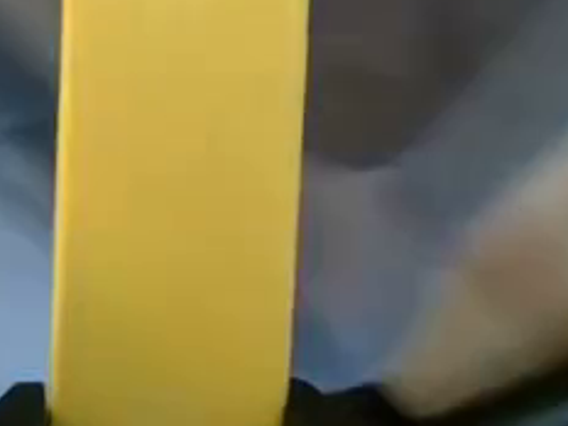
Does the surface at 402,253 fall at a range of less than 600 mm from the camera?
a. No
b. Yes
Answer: b.
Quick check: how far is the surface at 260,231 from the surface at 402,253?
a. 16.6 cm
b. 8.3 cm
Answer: a.
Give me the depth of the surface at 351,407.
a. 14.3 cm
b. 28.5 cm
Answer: b.
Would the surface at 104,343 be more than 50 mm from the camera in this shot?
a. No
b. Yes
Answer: b.
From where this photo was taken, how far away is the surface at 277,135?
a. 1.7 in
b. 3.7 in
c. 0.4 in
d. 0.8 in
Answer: b.
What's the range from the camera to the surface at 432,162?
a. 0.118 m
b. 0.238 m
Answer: b.
